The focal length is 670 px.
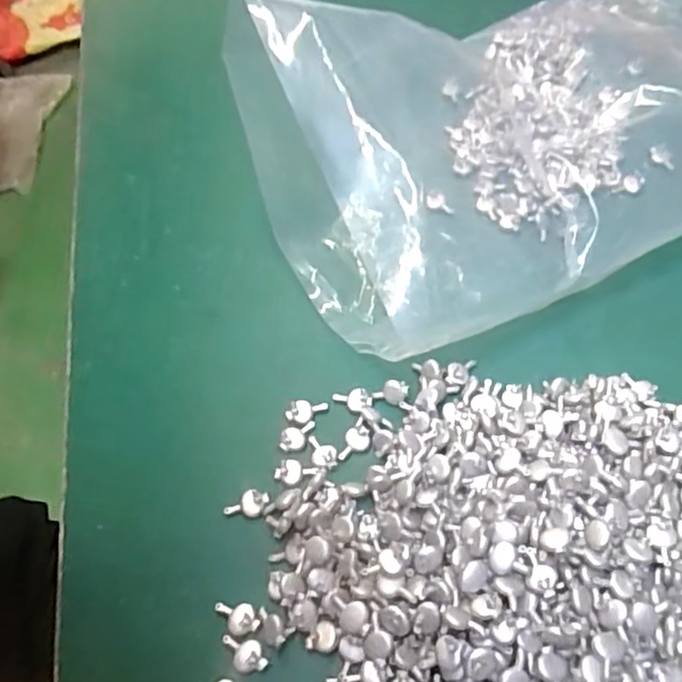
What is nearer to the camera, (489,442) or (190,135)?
(489,442)

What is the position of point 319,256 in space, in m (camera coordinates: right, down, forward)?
(-0.010, -0.042, 0.340)

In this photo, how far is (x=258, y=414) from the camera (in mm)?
296

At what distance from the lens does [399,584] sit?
0.234 m

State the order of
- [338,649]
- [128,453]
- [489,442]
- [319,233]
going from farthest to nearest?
1. [319,233]
2. [128,453]
3. [489,442]
4. [338,649]

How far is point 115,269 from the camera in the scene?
13.77 inches

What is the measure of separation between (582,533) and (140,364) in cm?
20.8

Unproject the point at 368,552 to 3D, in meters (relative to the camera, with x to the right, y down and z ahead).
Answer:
(0.011, 0.081, 0.247)

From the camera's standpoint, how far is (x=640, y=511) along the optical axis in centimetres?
23.8

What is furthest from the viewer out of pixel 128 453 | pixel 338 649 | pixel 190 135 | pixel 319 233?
pixel 190 135

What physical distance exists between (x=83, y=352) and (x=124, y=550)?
0.325 feet

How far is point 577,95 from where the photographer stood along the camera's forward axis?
1.228ft

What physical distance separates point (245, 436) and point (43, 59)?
67.05 inches

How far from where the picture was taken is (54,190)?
1494 mm

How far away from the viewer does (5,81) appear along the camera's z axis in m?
1.653

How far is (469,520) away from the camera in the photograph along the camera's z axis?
0.798 feet

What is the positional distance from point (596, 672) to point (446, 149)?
276mm

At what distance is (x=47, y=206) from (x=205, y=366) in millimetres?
1316

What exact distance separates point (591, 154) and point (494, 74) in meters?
0.079

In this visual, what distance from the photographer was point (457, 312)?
31.2cm

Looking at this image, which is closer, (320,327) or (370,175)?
(370,175)

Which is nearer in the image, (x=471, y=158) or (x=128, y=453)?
(x=128, y=453)

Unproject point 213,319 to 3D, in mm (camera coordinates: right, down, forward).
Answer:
(-61, -9, 329)
